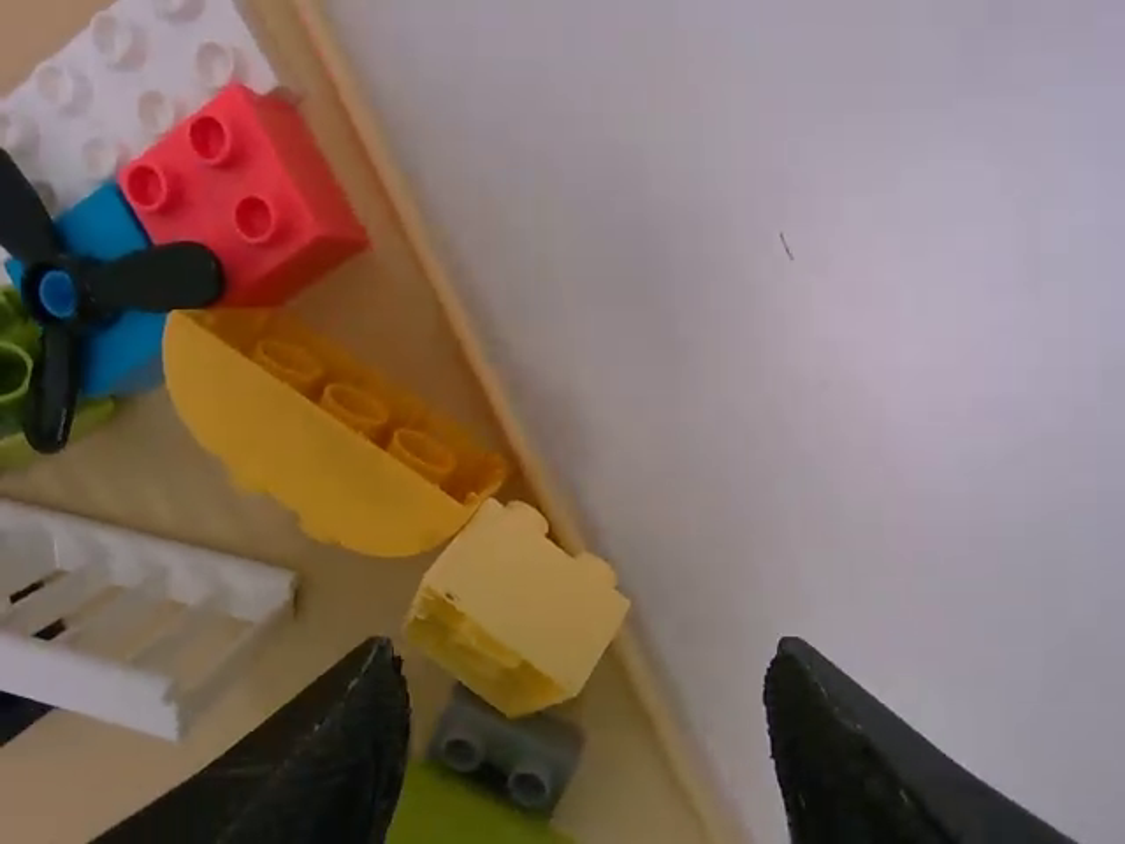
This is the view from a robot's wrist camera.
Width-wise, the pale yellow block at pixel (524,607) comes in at 33 millimeters.
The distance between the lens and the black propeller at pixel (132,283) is 127 millimeters.
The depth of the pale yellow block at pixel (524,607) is 118 millimeters.
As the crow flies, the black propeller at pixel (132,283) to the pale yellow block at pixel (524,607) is 94 millimeters.
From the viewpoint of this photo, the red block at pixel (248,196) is 123 millimeters away.
